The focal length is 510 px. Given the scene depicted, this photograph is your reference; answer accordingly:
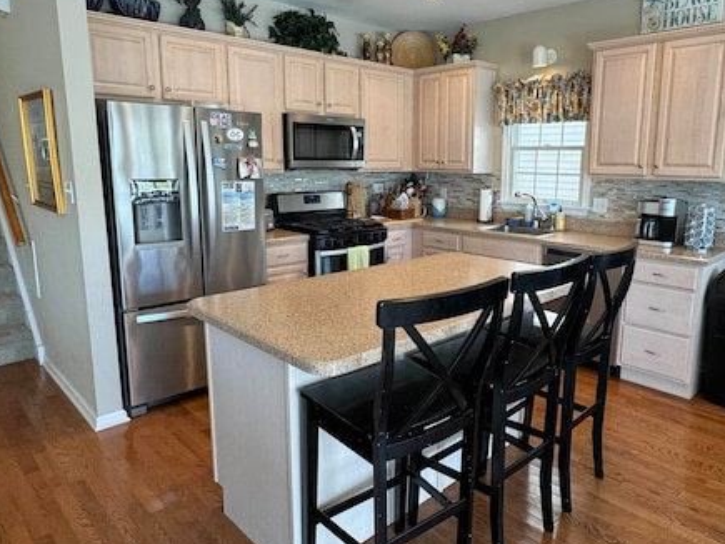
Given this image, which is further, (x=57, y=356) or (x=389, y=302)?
(x=57, y=356)

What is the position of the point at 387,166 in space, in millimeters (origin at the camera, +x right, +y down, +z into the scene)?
(241, -987, 4701)

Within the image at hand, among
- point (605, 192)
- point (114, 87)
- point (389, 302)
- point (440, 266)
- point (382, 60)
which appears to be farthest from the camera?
point (382, 60)

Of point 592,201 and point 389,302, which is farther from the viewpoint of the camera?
point 592,201

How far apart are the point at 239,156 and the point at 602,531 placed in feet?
8.85

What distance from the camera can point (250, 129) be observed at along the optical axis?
3.21 metres

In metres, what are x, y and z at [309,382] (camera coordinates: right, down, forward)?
(-0.17, 0.36, 1.74)

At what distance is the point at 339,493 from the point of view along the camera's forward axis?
1.91 metres

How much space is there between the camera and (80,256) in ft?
9.15

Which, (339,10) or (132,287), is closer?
(132,287)

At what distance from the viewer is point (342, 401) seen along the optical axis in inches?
65.5

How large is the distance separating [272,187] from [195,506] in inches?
103

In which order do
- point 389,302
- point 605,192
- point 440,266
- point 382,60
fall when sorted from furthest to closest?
1. point 382,60
2. point 605,192
3. point 440,266
4. point 389,302

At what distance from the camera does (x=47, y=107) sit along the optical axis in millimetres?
2735

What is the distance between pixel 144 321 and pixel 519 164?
320 centimetres

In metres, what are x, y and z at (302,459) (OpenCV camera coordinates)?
(-0.19, 0.62, 1.77)

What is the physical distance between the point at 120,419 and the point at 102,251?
956 mm

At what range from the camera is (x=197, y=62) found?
11.5 ft

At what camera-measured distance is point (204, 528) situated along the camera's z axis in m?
2.17

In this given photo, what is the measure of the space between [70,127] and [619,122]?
10.9 ft

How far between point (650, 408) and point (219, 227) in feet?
9.35

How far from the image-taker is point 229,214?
322 centimetres

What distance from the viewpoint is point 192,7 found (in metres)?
3.54
